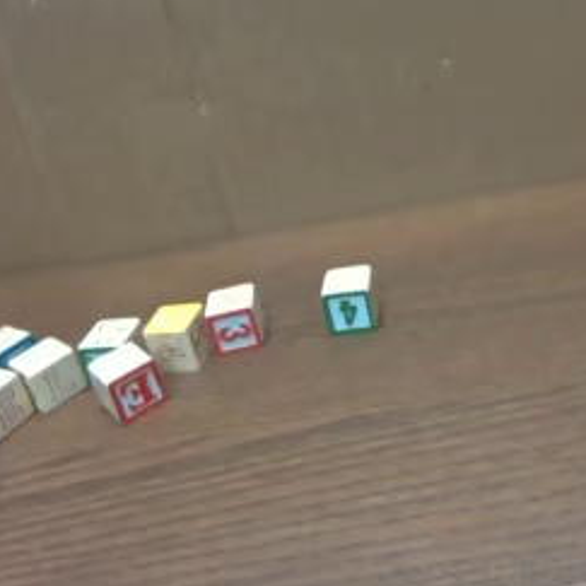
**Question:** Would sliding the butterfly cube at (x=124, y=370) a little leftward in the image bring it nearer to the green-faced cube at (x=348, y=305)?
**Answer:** no

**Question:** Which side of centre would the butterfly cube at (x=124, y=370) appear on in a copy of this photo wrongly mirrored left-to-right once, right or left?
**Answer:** right

